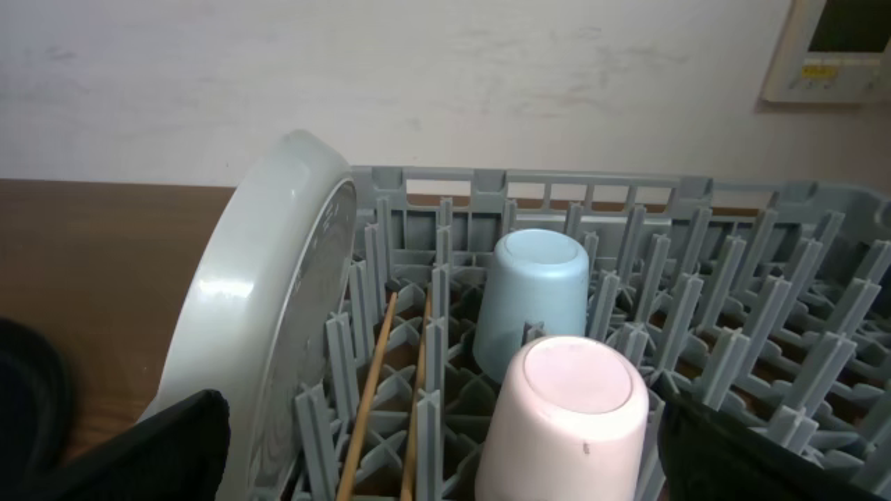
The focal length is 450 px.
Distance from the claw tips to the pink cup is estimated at 9.4 cm.
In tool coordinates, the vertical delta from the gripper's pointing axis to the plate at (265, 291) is 0.8 cm up.
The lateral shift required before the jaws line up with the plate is 4.9 cm to the left.
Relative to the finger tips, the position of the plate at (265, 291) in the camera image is higher.
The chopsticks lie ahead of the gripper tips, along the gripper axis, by 16.1 cm.
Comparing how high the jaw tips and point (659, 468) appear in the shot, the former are higher.
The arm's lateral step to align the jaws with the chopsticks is 4.6 cm to the left.
